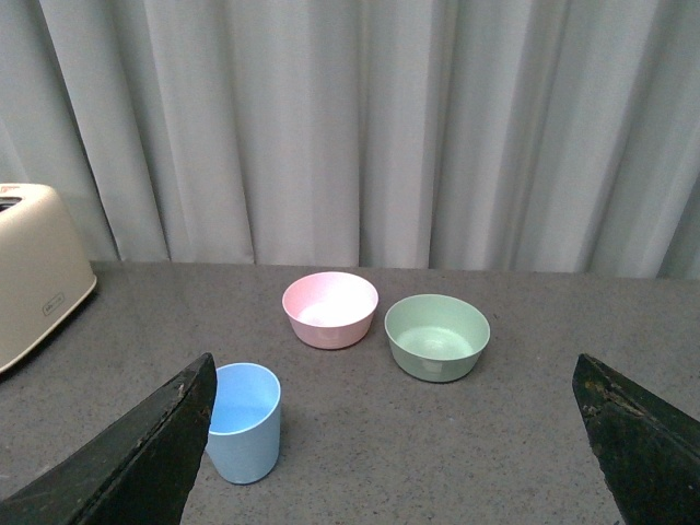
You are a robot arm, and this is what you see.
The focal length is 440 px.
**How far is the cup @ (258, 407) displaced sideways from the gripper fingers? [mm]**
left by 96

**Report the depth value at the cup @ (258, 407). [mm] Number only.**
411

